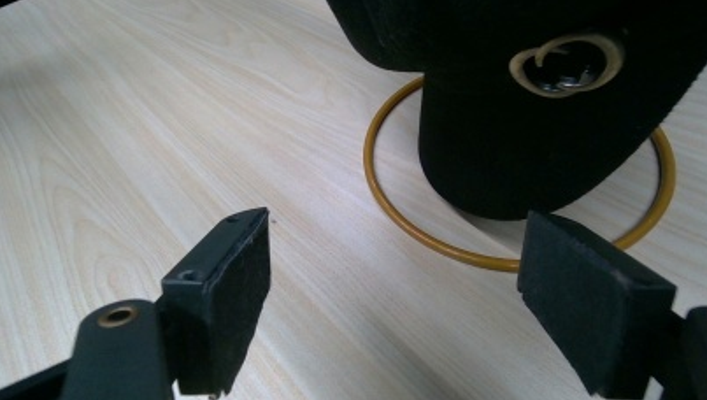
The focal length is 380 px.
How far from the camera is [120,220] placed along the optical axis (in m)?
0.225

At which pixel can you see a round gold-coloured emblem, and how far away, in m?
[565, 65], 0.092 m

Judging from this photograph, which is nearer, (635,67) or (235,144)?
(635,67)

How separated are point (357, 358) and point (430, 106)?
0.365 feet

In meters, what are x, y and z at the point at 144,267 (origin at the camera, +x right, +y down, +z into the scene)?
(-0.110, 0.036, 0.201)

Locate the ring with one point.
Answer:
[513,257]

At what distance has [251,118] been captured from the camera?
26.7 cm

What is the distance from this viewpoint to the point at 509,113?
120 millimetres

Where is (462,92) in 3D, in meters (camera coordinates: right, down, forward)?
(0.037, -0.037, 0.130)

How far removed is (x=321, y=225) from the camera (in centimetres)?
20.2

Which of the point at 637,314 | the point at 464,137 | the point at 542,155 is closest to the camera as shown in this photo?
the point at 637,314

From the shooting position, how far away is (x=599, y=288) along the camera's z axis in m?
0.071

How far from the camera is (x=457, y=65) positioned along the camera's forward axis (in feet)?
0.327

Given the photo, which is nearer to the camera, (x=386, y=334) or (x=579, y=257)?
(x=579, y=257)

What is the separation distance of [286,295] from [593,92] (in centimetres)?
14.5

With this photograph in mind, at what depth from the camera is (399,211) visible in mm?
200

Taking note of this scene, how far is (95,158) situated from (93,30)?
0.728 feet

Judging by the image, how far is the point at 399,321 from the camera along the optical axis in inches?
6.46

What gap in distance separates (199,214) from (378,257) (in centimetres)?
10.8
